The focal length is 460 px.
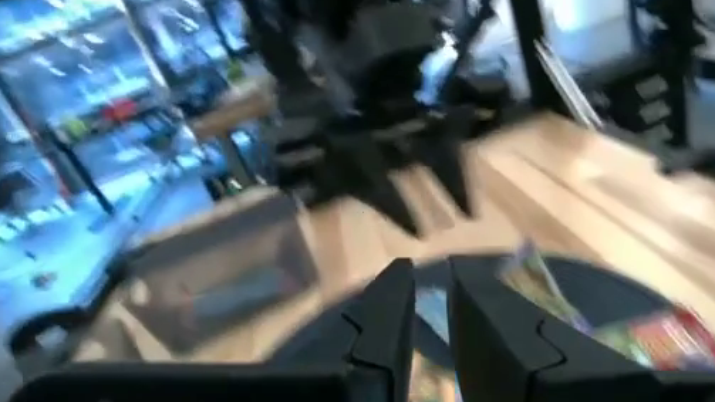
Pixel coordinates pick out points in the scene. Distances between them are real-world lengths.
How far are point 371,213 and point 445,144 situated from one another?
0.32m

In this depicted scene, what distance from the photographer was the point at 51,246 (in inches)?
161.35

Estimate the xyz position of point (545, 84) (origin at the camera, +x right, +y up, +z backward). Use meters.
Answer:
(0.290, 0.180, -0.688)

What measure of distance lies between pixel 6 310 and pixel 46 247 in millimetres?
977

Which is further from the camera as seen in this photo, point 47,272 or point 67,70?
point 67,70

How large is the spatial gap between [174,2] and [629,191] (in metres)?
4.46

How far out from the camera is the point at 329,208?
2.287 ft

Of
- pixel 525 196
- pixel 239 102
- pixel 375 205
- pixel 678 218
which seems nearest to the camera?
pixel 375 205

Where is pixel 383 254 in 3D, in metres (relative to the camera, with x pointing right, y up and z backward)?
(0.030, -0.062, -0.526)

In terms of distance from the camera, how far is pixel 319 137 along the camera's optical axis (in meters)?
0.30

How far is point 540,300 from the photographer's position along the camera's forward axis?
33.7 centimetres

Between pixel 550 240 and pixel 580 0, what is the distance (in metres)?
4.06

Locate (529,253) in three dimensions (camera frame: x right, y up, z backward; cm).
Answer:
(14.1, -4.3, -36.8)

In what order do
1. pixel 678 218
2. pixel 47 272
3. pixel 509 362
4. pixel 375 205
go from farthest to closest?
pixel 47 272
pixel 678 218
pixel 375 205
pixel 509 362

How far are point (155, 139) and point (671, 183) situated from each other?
4.56 m

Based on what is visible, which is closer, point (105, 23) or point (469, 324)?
point (469, 324)

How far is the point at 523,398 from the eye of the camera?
61mm

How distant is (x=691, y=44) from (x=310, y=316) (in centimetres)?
74.1

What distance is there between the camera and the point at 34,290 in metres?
3.39

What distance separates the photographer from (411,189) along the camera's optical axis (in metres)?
0.65

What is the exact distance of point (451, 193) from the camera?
31.8 cm

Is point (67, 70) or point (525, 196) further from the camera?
point (67, 70)

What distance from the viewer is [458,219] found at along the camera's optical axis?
0.53 m
